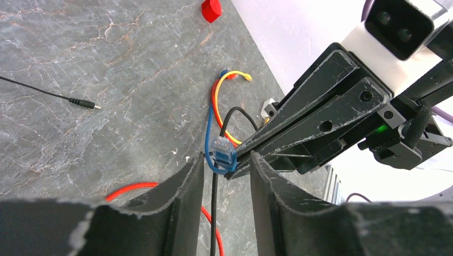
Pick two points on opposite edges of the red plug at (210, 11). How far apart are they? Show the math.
Actual size ≈ 4.9 cm
Edge pixels: (201, 11), (221, 11)
Size in pixels = 221 − 201 = 20 px
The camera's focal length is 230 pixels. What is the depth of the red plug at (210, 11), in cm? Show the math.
Distance = focal length × actual size ÷ size in pixels = 230 × 4.9 ÷ 20 = 56.4 cm
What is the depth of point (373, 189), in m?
0.82
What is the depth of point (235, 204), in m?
0.41
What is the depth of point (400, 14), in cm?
14.3
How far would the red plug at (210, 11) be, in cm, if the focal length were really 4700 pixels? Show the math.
Distance = focal length × actual size ÷ size in pixels = 4700 × 4.9 ÷ 20 = 1151.5 cm
